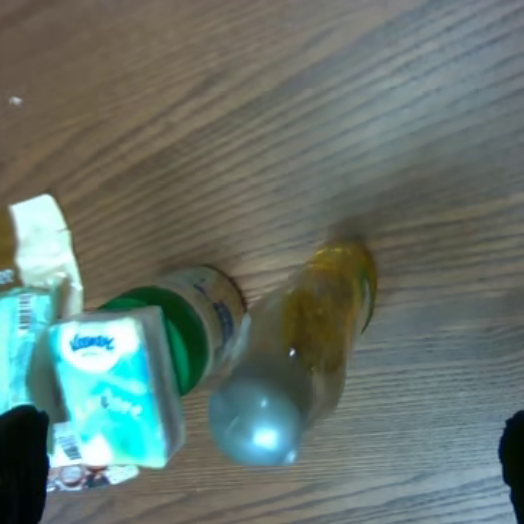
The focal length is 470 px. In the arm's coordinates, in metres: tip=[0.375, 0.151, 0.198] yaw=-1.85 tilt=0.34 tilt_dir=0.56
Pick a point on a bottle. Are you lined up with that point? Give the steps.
Bottle: pixel (280, 392)
Going straight down, the gripper lands at: (374, 252)
Offset right in the picture ~ -0.014 m
Offset up in the picture ~ -0.014 m
Picture right, in the arm's axes = (cos(yaw), sin(yaw)) = (cos(-1.85), sin(-1.85)) = (-0.276, -0.961)
Picture up, in the arm's axes = (-sin(yaw), cos(yaw)) = (0.961, -0.276)
Move = offset right * picture right + offset up * picture up = -0.014 * (-0.276, -0.961) + (-0.014) * (0.961, -0.276) = (-0.010, 0.017) m
New position = tip + move = (0.375, 0.151) + (-0.010, 0.017) = (0.365, 0.168) m
Distance to move = sqrt((-0.010)**2 + 0.017**2) = 0.01972 m
Lined up (within 0.02 m)? 0.01972 < 0.02, so yes
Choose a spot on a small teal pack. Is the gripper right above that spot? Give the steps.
Small teal pack: pixel (108, 347)
Going straight down, the gripper lands at: (374, 252)
Offset right in the picture ~ -0.112 m
Offset up in the picture ~ -0.032 m
Picture right, in the arm's axes = (cos(yaw), sin(yaw)) = (cos(-1.85), sin(-1.85)) = (-0.276, -0.961)
Picture up, in the arm's axes = (-sin(yaw), cos(yaw)) = (0.961, -0.276)
Move = offset right * picture right + offset up * picture up = -0.112 * (-0.276, -0.961) + (-0.032) * (0.961, -0.276) = (0.000, 0.116) m
New position = tip + move = (0.375, 0.151) + (0.000, 0.116) = (0.375, 0.267) m
Distance to move = sqrt(0.000**2 + 0.116**2) = 0.116 m
Lined up (within 0.02 m)? 0.116 >= 0.02, so no
